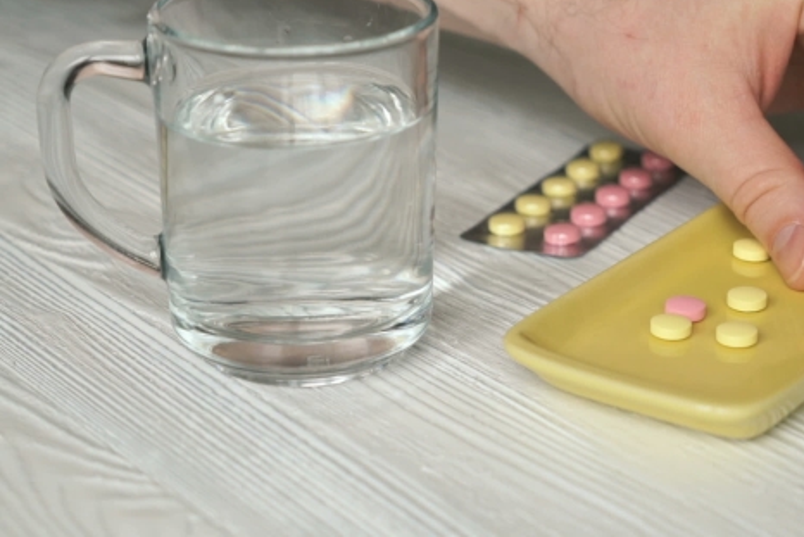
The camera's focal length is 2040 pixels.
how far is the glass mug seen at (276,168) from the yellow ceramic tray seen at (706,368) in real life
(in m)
0.127 m.
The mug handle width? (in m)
0.033 m.
